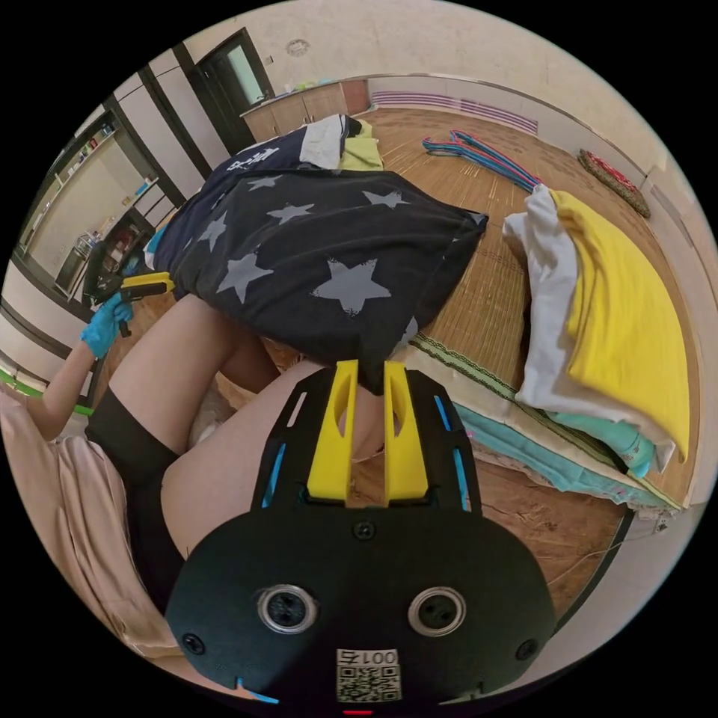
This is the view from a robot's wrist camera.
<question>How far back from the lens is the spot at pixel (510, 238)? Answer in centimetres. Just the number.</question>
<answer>23</answer>
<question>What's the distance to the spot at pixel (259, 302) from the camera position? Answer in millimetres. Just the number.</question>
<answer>202</answer>
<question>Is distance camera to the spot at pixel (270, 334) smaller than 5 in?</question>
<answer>no</answer>
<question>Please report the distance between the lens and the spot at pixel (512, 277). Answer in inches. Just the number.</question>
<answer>9</answer>
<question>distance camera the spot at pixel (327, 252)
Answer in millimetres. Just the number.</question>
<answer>207</answer>
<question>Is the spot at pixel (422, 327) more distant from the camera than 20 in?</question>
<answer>no</answer>
